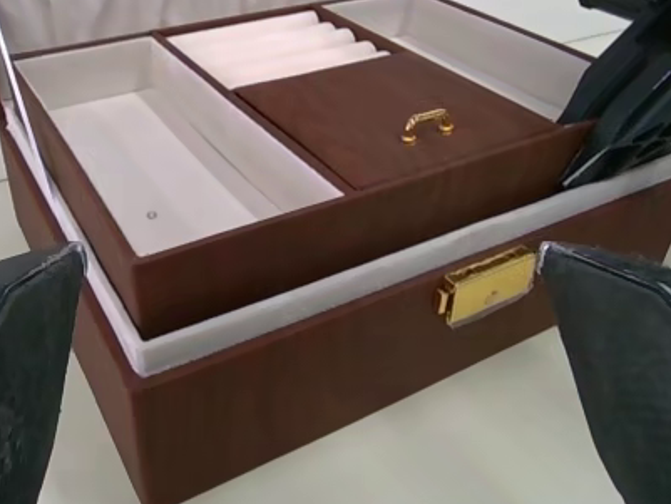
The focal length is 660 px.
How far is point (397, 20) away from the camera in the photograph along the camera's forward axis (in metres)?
0.351

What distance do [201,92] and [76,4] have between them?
0.078 m

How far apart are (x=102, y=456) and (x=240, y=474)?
1.65 inches

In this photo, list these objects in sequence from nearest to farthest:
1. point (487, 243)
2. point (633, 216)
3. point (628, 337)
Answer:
1. point (628, 337)
2. point (487, 243)
3. point (633, 216)

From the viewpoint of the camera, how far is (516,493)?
202 millimetres

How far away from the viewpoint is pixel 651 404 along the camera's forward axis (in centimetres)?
8.0

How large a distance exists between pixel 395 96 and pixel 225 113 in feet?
0.218

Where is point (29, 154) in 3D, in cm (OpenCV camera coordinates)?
(-11.0, -3.5, 22.7)

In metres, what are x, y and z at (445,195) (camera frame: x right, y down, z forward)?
(0.032, -0.017, 0.197)

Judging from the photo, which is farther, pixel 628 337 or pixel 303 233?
pixel 303 233

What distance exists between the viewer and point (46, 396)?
3.29 inches

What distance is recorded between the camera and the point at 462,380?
235 mm

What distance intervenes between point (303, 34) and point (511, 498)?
219 mm

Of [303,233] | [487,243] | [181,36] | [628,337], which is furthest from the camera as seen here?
[181,36]

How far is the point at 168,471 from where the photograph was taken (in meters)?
0.175

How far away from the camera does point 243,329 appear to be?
16.7 centimetres

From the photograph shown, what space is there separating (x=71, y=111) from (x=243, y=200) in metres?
0.102

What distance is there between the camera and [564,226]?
22.6 centimetres

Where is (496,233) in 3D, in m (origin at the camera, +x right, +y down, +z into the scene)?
(0.048, -0.006, 0.210)

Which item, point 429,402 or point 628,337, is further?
point 429,402

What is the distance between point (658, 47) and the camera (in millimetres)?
234

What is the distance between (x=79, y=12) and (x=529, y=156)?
20.1cm
